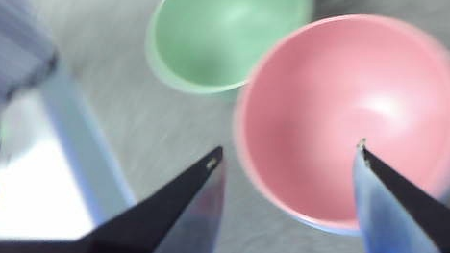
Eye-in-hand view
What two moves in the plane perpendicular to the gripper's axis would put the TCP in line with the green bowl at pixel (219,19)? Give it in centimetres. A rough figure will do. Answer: Move 7 cm left and 4 cm down.
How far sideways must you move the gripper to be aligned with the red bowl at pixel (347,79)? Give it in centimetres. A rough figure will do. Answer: It comes to 5 cm right.
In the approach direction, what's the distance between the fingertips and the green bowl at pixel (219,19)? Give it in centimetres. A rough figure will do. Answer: Close to 34 cm.
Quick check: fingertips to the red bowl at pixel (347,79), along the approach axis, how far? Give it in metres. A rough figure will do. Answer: 0.22 m in the pointing direction.
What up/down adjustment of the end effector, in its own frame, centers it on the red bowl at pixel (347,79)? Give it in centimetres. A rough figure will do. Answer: The gripper should go 6 cm down.
